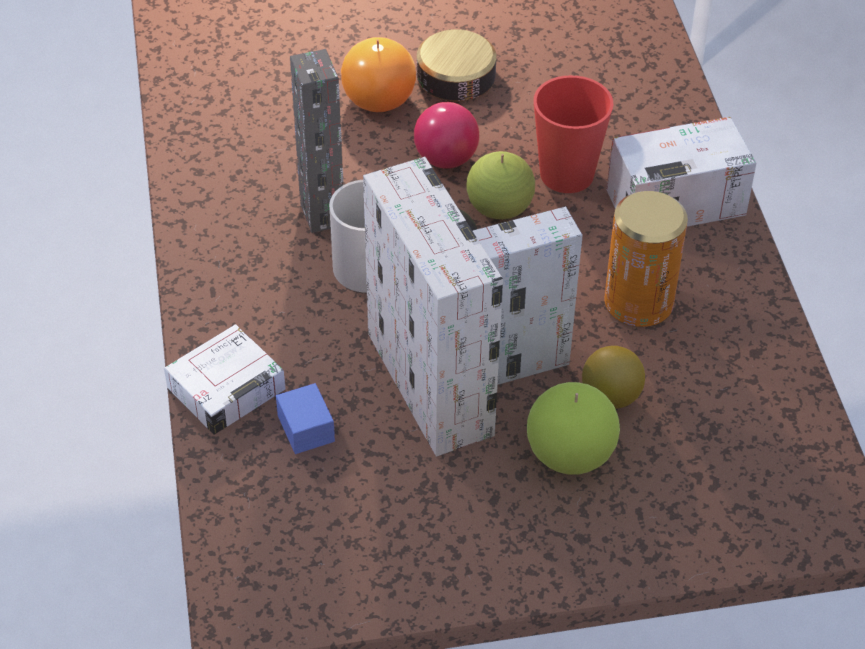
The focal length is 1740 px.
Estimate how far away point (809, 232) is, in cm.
283.4
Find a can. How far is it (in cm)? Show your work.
Pixel: (456, 65)
Edge pixels: (417, 65), (495, 65)
Size in the image = 495 − 417 = 78 px
Physical size ≈ 8.3 cm
Depth = focal length × physical size ÷ size in the image = 1740 × 8.3 ÷ 78 = 185.2 cm
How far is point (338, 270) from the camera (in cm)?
166.5
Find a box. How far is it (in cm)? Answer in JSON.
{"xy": [535, 290], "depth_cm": 151.2}
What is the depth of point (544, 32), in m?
1.927
